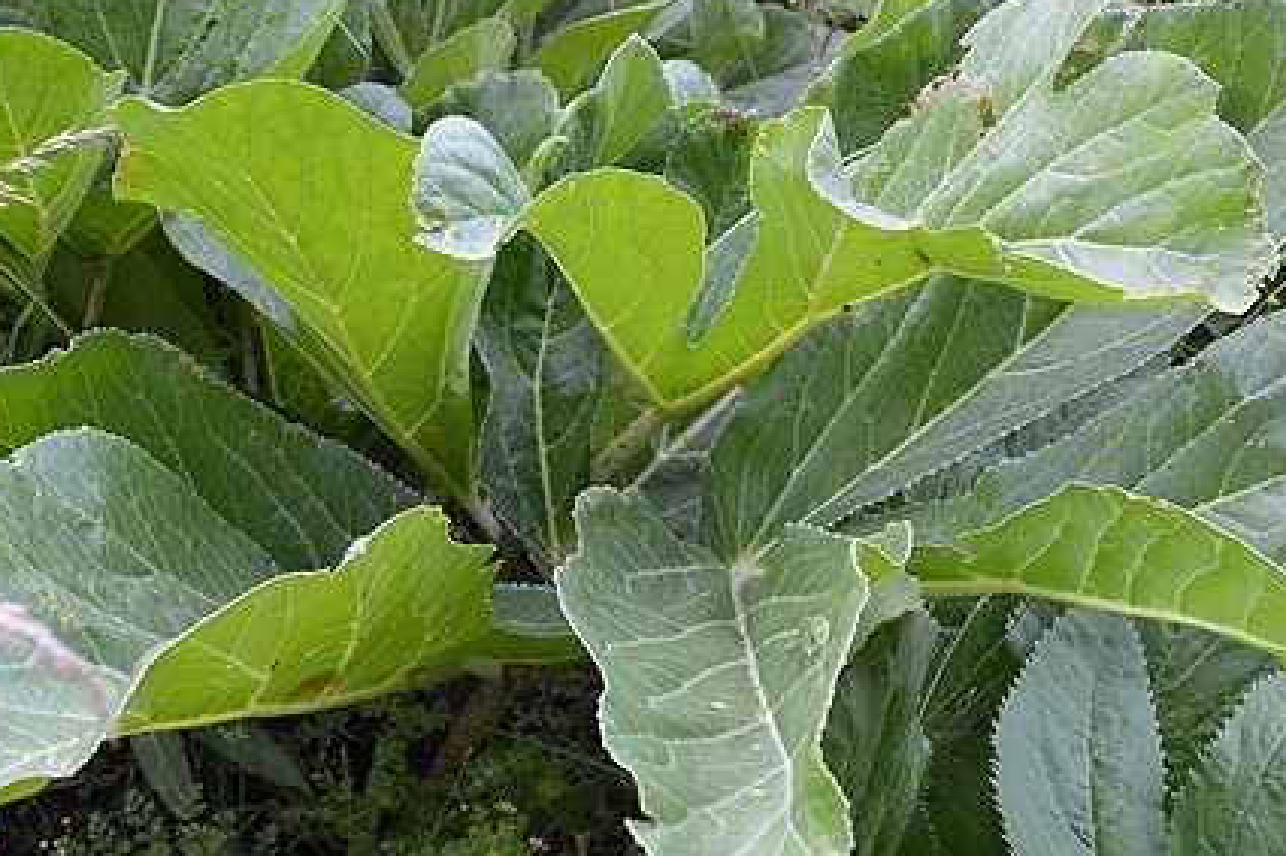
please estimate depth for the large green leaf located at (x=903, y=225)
Depth: 113 cm.
